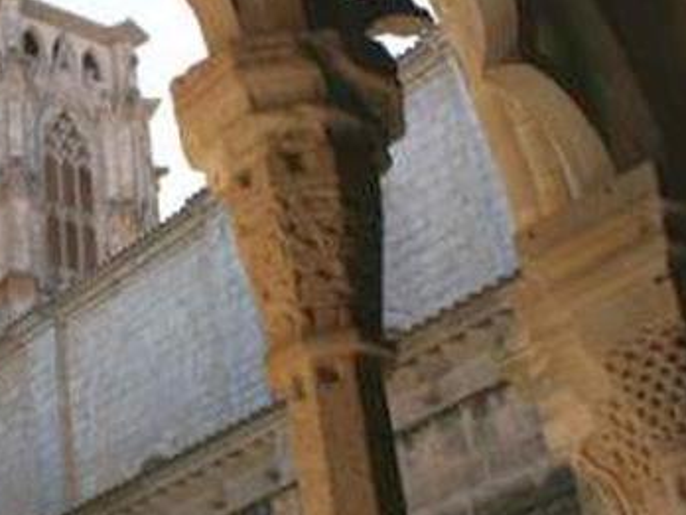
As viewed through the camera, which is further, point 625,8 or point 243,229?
point 625,8

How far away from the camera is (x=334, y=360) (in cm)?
311

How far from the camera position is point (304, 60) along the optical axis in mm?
3272

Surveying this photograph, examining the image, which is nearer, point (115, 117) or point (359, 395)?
point (359, 395)

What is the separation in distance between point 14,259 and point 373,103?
2843 cm

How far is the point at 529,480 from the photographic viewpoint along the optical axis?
38.9 ft

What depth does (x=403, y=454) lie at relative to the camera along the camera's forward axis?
511 inches

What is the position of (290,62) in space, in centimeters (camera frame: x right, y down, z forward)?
(-10, -37, 326)

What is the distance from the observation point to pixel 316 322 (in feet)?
10.3

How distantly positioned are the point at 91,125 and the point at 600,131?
31108mm

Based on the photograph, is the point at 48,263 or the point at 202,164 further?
the point at 48,263

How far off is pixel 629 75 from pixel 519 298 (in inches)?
22.7

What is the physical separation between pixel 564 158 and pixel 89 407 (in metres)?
17.9

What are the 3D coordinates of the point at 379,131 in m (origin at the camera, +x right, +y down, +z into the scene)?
(0.07, -0.25, 3.38)

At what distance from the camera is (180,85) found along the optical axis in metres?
3.37

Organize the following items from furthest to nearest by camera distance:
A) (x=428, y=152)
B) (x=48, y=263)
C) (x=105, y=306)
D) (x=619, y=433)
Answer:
(x=48, y=263)
(x=105, y=306)
(x=428, y=152)
(x=619, y=433)

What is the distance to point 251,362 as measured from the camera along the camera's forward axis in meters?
18.9

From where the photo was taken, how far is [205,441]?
14.9 meters

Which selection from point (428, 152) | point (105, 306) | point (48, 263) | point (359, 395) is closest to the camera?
point (359, 395)

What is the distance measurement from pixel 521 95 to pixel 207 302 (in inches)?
634

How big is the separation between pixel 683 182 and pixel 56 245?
2929cm

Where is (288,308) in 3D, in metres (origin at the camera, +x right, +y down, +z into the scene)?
(-0.10, 0.09, 3.15)

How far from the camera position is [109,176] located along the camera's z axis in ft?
112
